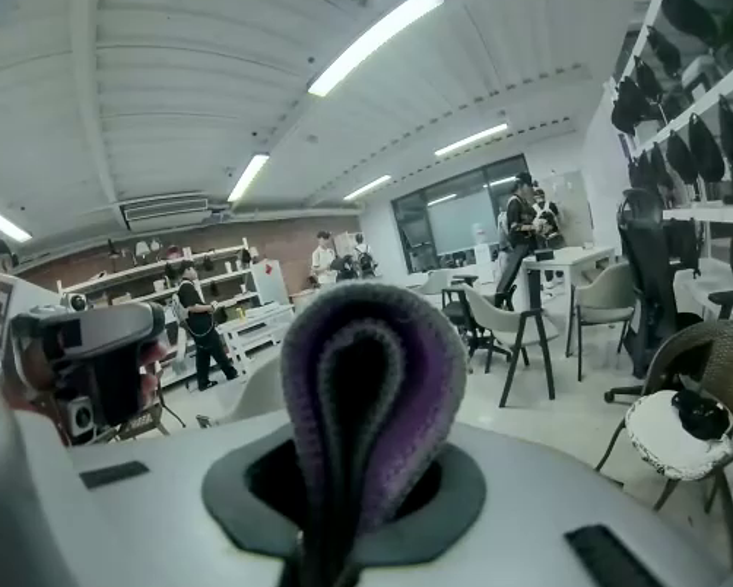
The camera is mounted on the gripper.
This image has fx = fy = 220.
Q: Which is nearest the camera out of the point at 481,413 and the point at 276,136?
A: the point at 481,413
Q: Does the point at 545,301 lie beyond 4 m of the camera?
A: no
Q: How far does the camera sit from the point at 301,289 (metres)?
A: 4.77 m
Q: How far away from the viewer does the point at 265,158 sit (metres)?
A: 2.17 m
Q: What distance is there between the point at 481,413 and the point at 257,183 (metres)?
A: 4.33 m
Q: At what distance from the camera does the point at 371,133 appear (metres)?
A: 2.87 m
